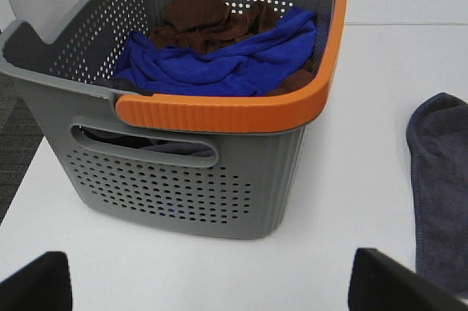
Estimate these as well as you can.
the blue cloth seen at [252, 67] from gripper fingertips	43.4 cm.
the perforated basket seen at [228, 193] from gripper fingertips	22.0 cm.
